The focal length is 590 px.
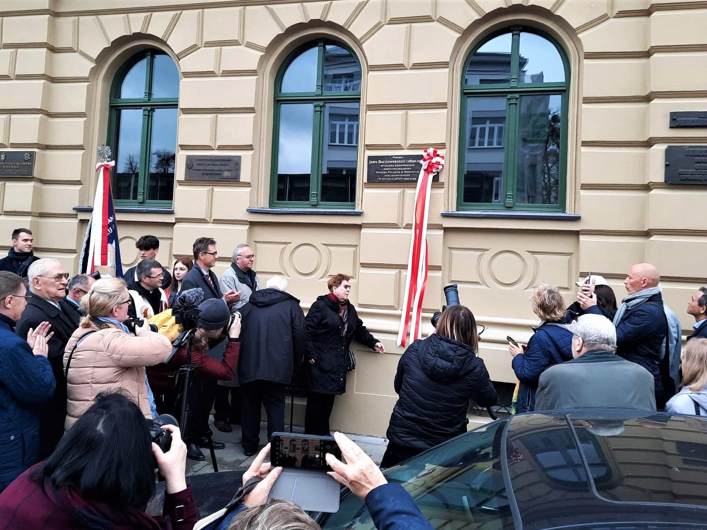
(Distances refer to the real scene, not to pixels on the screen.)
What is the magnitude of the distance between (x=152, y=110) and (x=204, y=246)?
117 inches

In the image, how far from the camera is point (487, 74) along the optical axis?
23.3ft

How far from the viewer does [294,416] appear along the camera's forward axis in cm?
700

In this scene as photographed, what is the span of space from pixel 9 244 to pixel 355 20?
559 centimetres

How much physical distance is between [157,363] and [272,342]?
2.35m

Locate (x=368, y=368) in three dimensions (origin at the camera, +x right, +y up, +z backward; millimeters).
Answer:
(178, -1198, -6783)

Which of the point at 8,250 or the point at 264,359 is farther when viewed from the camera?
the point at 8,250

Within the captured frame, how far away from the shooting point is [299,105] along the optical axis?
7.70m

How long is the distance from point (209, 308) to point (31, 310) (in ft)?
3.93

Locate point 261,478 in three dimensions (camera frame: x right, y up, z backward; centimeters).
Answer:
(-30, -68, -188)

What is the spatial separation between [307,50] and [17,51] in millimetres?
4131

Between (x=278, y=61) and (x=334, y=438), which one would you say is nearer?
(x=334, y=438)

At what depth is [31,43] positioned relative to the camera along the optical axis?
8122mm

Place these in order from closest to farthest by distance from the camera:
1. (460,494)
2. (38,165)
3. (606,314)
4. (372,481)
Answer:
1. (372,481)
2. (460,494)
3. (606,314)
4. (38,165)

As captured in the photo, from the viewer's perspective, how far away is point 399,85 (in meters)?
6.99

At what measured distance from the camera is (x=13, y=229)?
806 centimetres

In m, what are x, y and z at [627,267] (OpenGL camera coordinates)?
(2.94, -0.03, -6.33)

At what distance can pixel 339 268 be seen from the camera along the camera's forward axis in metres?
7.17

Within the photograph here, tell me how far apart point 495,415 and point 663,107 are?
12.0 ft

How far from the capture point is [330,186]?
7.52 meters

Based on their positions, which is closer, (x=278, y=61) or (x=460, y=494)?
(x=460, y=494)

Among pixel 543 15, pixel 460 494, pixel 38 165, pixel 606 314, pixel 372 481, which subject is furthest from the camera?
pixel 38 165

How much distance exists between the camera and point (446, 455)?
8.46 feet
